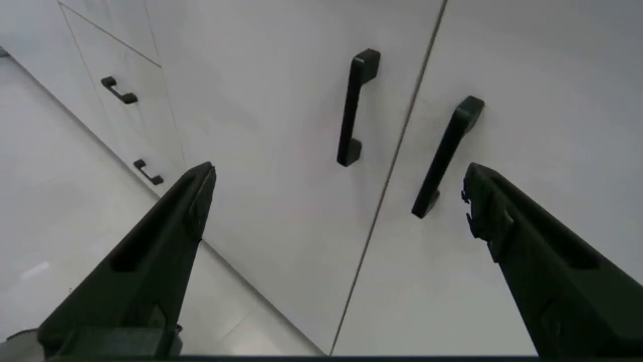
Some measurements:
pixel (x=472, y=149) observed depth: 21.4 cm
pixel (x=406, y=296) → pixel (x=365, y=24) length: 26.3 cm
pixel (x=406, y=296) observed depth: 34.1 cm
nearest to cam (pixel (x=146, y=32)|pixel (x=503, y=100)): pixel (x=503, y=100)
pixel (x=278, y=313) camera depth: 75.7 cm
